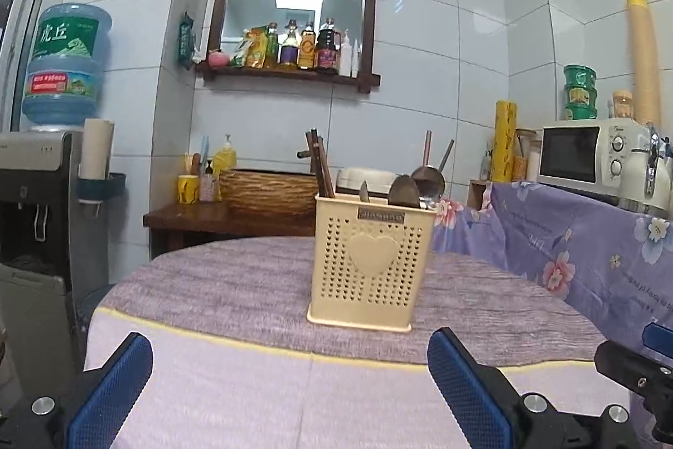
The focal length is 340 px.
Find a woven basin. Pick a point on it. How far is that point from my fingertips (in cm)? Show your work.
Where the fingertips would meet: pixel (289, 324), depth ~ 13.1 cm
Woven basin: pixel (250, 191), depth ~ 102.9 cm
Ahead = object depth - fingertip depth = 102.9 - 13.1 = 89.8 cm
Right of the fingertips ~ -12.0 cm
Down from the fingertips ~ -16.6 cm
Total distance = sqrt(ahead**2 + right**2 + down**2) = sqrt(89.8**2 + (-12.0)**2 + (-16.6)**2) = 92.1 cm
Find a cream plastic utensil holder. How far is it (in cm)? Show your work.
Position in the image: (371, 249)
Edges: (314, 257), (424, 269)
Apparent size = sqrt((424 - 314)**2 + (269 - 257)**2) = 111 px
True size ~ 13.1 cm
Distance from the camera = focal length * true size / apparent size = 340 * 13.1 / 111 = 40.1 cm
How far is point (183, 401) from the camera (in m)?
0.248
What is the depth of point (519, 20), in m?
1.134
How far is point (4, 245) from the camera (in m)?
0.799
